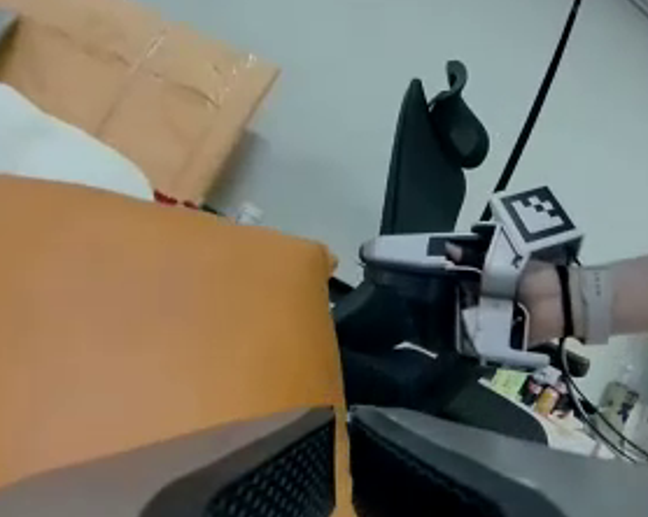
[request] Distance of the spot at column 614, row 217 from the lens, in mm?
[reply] 1295 mm.
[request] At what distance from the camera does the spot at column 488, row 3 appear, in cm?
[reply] 119 cm.
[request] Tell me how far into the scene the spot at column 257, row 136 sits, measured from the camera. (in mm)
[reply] 1216 mm.
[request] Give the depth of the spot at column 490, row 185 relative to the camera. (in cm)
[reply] 126 cm.
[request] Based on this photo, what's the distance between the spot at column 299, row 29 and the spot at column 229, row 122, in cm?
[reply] 55 cm.
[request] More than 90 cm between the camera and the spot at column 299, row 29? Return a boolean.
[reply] True
